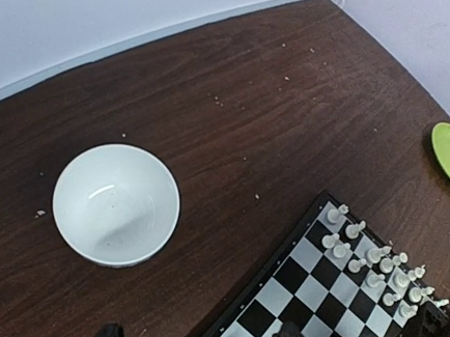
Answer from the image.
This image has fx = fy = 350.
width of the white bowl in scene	4.6 in.
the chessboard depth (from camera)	13.9 in.
